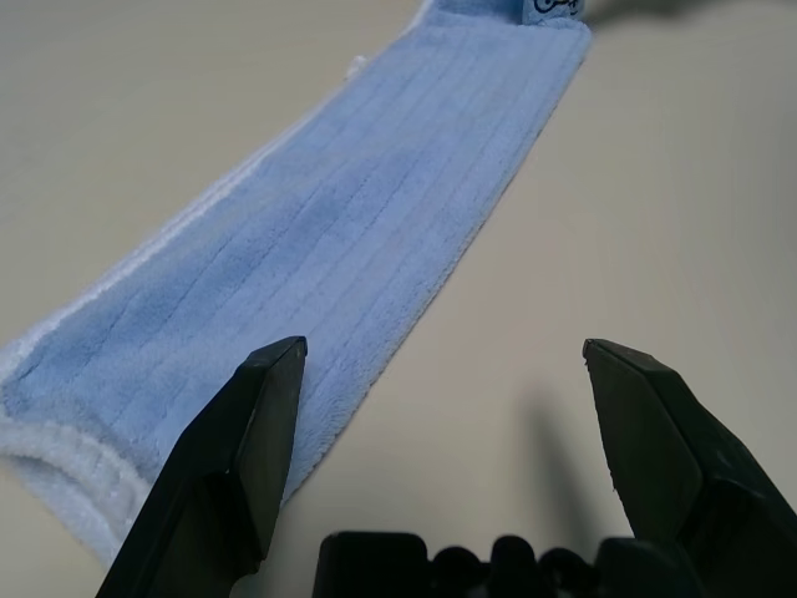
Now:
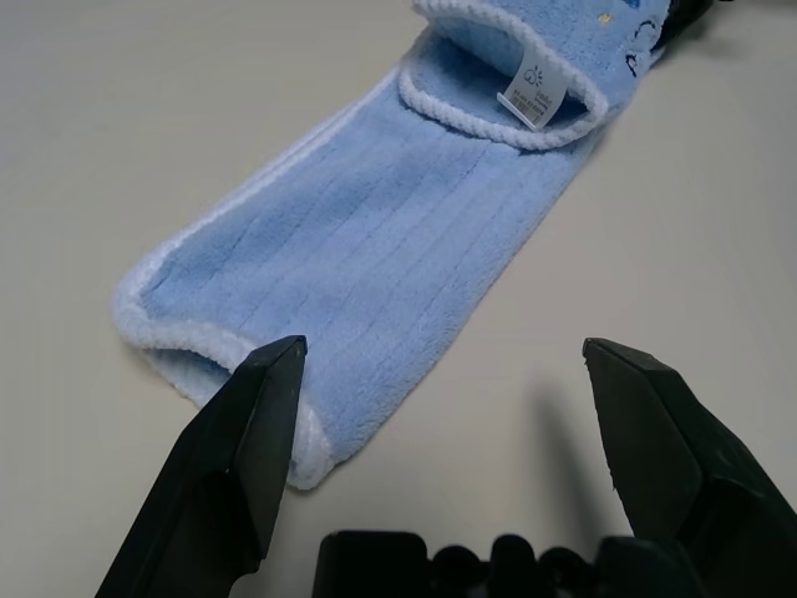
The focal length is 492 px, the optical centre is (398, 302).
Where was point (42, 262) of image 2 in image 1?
out of view
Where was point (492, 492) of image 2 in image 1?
hidden
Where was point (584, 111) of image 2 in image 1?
moved
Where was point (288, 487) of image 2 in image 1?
hidden
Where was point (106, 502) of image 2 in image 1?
out of view
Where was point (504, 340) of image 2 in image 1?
[414, 403]
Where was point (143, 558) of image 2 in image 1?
on the gripper
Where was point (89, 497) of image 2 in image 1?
out of view
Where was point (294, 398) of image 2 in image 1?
on the gripper
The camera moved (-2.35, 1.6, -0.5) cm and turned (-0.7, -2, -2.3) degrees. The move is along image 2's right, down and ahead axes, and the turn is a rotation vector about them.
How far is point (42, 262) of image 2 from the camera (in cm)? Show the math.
In image 1: out of view, so can't triangulate
Estimated depth ≈ 14.9 cm
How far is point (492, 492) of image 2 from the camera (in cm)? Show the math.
In image 1: hidden, so can't triangulate
Estimated depth ≈ 12.1 cm
